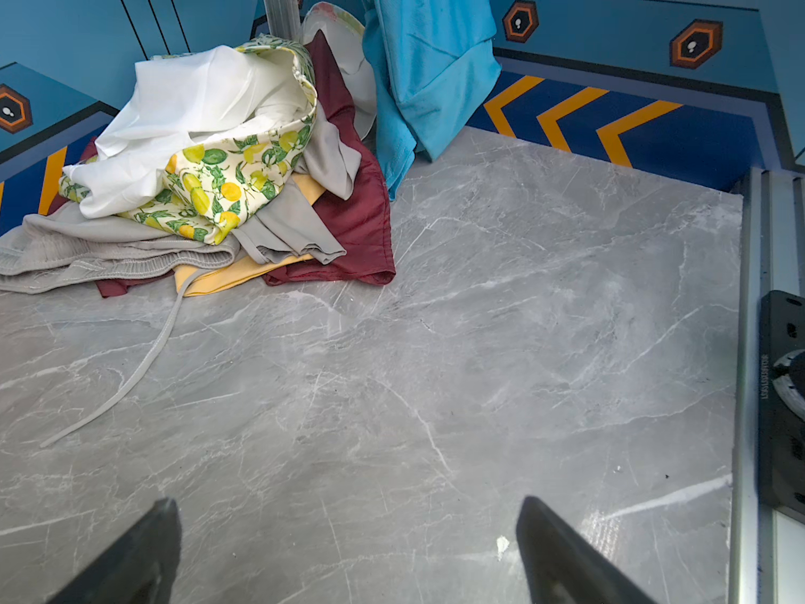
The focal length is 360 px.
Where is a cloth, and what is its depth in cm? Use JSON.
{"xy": [428, 51], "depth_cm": 42.1}
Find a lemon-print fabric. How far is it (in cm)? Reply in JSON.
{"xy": [222, 176], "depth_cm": 37.3}
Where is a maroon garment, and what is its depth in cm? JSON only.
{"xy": [357, 218], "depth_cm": 41.7}
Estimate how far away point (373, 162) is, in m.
0.451
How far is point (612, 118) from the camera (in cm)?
49.0
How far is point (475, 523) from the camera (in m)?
0.247
